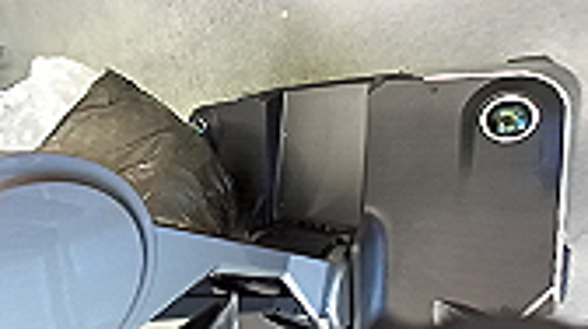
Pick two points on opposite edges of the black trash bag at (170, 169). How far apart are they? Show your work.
Actual span ≈ 26.8 cm
Edge pixels: (74, 108), (236, 211)
Span in pixels = √((236 − 74)² + (211 − 108)²) = 192 px
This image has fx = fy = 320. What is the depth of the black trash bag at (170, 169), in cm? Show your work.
Depth = focal length × actual span / span in pixels = 320 × 26.8 / 192 = 44.7 cm
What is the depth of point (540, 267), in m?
0.357
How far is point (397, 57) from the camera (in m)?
0.670
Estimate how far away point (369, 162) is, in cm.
45.9
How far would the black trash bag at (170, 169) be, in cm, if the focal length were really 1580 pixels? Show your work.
Depth = focal length × actual span / span in pixels = 1580 × 26.8 / 192 = 220.5 cm
